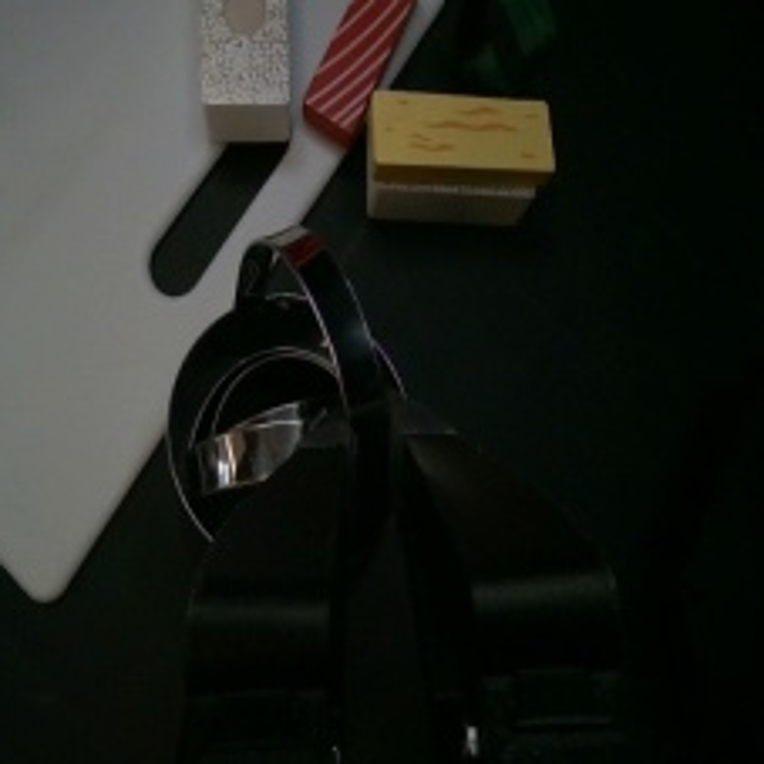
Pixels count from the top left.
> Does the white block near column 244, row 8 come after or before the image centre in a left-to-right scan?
before
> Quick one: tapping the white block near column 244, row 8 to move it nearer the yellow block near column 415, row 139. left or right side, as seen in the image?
left
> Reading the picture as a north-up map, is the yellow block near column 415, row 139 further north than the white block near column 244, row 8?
no
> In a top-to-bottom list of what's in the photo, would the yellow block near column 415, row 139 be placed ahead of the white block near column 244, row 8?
no
